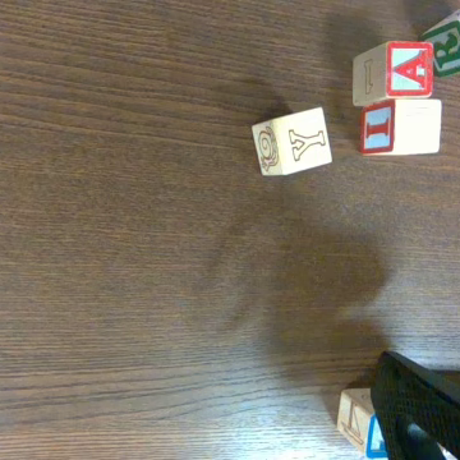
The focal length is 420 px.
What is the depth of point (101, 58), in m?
0.226
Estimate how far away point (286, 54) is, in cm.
24.6
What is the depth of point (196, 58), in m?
0.236
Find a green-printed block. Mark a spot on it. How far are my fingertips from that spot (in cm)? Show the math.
Where the fingertips would meet: at (168, 377), depth: about 9.5 cm
Green-printed block: at (456, 59), depth: about 24.5 cm
Ahead = object depth - fingertip depth = 24.5 - 9.5 = 15.0 cm
Right of the fingertips: about 17.1 cm
Down from the fingertips: about -13.6 cm
Total distance = sqrt(ahead^2 + right^2 + down^2) = sqrt(15.0^2 + 17.1^2 + (-13.6)^2) = 26.5 cm
